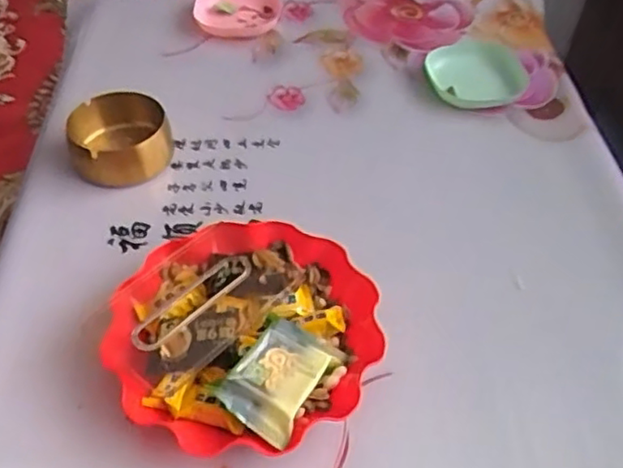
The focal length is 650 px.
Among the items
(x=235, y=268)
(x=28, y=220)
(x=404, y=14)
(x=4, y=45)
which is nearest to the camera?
(x=235, y=268)

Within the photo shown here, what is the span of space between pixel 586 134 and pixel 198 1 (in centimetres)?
60.6

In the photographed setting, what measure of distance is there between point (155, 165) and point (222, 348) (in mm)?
291

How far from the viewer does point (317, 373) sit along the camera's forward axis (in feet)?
1.760

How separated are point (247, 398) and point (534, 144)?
484 mm

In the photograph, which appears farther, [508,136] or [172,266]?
[508,136]

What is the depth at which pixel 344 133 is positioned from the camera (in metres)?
0.818

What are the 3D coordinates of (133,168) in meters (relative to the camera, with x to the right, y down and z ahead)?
(-0.200, -0.074, 0.728)

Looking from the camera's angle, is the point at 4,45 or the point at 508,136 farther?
the point at 4,45

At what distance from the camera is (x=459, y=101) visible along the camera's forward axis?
826mm

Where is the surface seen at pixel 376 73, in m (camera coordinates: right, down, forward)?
(0.089, -0.220, 0.886)

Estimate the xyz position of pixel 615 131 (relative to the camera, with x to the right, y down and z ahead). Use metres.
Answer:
(0.809, -0.272, 1.721)

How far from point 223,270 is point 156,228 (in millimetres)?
135

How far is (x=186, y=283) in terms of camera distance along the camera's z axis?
0.609 m

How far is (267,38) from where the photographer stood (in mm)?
921

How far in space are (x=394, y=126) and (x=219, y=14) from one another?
355mm

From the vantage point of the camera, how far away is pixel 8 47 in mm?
1662

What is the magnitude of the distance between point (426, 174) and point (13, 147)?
1027 millimetres

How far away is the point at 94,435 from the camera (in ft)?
1.768

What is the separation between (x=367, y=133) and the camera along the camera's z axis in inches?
32.06

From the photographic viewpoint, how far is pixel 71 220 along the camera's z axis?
69.0 cm

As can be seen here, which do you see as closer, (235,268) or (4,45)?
(235,268)

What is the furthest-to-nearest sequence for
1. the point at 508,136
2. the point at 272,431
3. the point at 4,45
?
1. the point at 4,45
2. the point at 508,136
3. the point at 272,431
